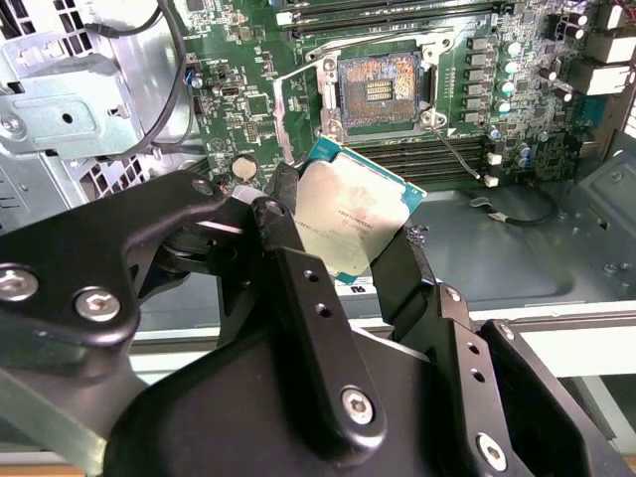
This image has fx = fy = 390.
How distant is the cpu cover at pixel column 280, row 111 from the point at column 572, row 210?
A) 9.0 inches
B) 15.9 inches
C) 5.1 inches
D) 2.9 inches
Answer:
A)
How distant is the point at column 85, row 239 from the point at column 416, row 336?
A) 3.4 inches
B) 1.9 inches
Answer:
A)
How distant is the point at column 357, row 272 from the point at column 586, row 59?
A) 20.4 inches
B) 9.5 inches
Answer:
B)
